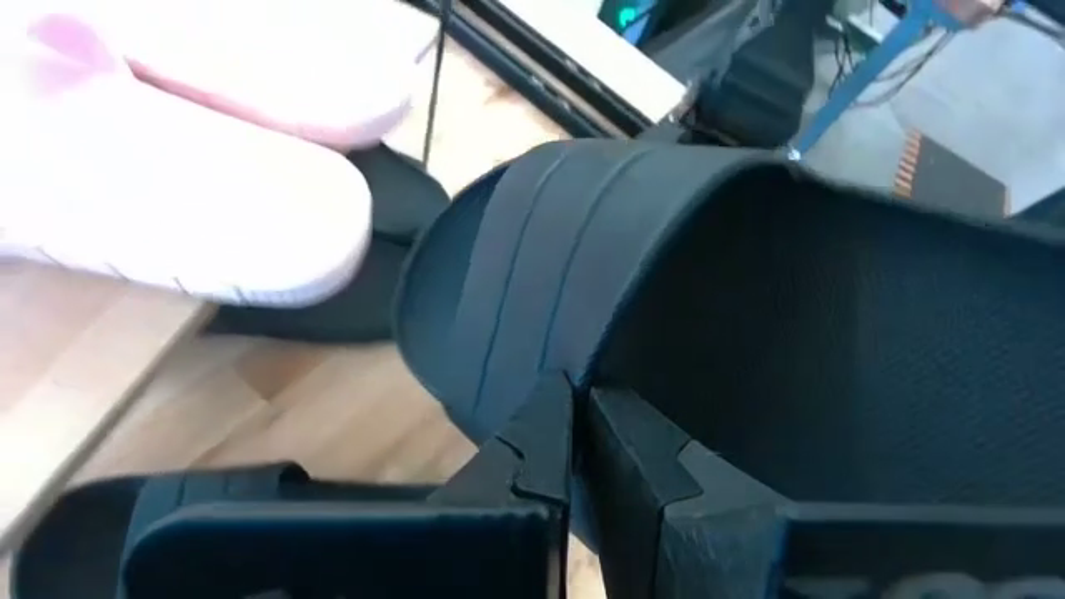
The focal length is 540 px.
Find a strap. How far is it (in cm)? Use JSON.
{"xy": [589, 207], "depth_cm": 11.2}
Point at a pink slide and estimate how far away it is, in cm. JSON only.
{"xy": [302, 65], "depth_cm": 27.0}
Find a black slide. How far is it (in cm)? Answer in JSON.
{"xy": [350, 318], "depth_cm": 38.2}
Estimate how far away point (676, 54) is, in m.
1.81
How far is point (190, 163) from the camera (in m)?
0.23
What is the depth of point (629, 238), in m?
0.10
